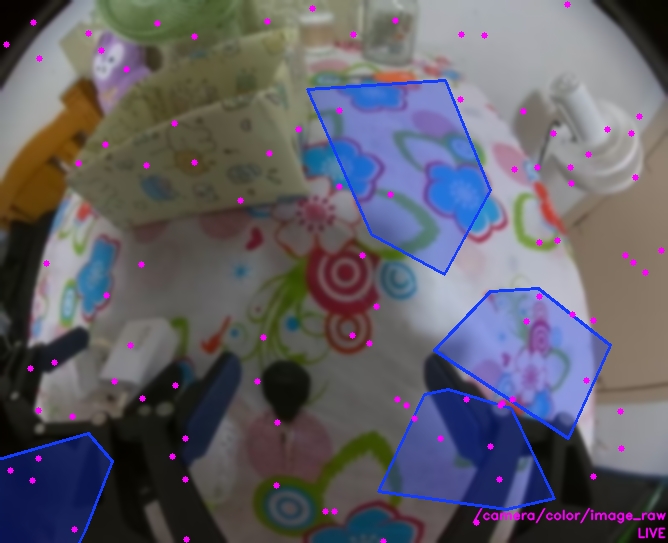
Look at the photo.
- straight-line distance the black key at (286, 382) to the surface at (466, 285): 14.0 cm
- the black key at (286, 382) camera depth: 14.8 cm
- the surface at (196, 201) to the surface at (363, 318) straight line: 15.3 cm
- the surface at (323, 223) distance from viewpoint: 18.8 cm
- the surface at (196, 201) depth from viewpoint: 17.2 cm
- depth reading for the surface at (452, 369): 9.5 cm
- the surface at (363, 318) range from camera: 16.5 cm
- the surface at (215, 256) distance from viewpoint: 18.4 cm
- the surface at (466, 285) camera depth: 16.8 cm
